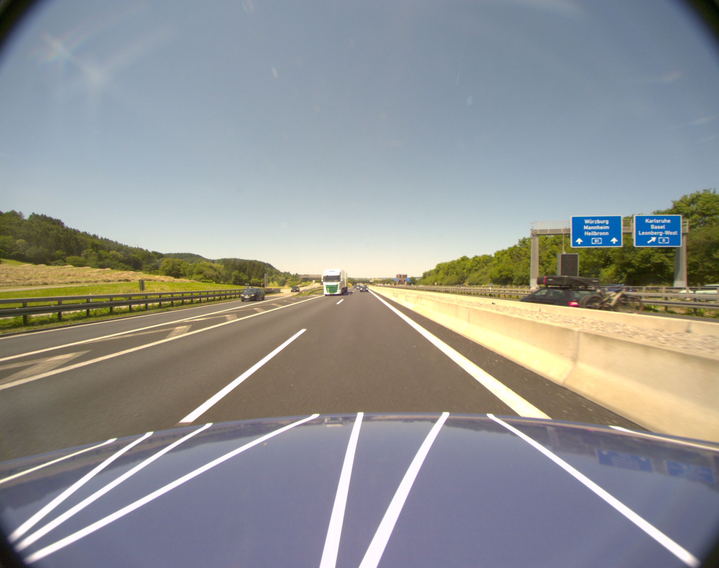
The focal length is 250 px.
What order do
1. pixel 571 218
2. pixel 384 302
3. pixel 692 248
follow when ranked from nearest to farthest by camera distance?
1. pixel 384 302
2. pixel 571 218
3. pixel 692 248

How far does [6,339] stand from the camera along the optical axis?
939 cm

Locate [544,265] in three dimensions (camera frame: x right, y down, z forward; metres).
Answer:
(43.34, -5.07, 59.53)

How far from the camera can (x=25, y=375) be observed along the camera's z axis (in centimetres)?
522

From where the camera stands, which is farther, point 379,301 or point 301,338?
point 379,301

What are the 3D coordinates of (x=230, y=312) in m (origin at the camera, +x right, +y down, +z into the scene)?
(-8.68, 1.70, 16.75)

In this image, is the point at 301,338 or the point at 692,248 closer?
the point at 301,338

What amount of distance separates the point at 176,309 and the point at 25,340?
34.0ft

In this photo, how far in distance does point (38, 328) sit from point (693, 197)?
62.9 metres

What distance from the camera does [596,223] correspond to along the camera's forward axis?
91.9ft

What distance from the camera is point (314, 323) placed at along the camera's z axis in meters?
10.8

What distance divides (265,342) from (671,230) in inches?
1704

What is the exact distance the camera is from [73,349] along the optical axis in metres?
7.40

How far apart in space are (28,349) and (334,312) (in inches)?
442

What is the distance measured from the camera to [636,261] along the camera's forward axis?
35239 millimetres

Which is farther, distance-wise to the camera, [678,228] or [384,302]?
[678,228]

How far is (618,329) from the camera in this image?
5.39 m

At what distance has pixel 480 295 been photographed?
35688 mm

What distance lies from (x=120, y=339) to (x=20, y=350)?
7.02 feet

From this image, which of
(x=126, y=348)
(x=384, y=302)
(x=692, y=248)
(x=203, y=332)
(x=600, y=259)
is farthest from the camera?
(x=600, y=259)

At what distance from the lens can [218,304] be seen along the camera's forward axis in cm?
2439

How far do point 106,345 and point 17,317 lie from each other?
22.9 feet

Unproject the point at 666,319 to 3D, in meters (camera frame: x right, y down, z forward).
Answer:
(8.12, 0.88, 6.71)
